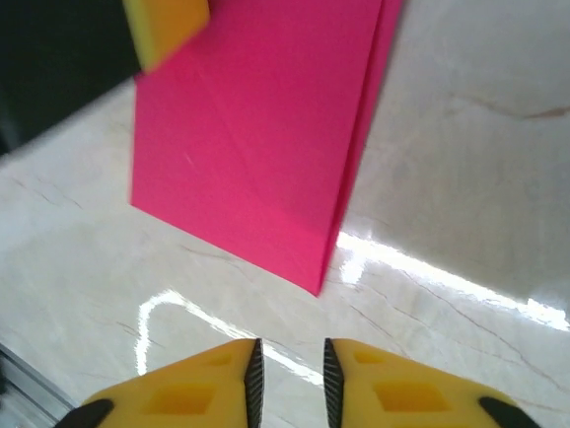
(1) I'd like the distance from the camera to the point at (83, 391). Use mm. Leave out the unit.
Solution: 255
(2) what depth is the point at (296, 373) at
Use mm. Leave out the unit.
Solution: 155
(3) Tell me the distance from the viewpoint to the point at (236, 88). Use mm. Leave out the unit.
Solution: 129
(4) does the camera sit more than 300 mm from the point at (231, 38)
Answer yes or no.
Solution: No.
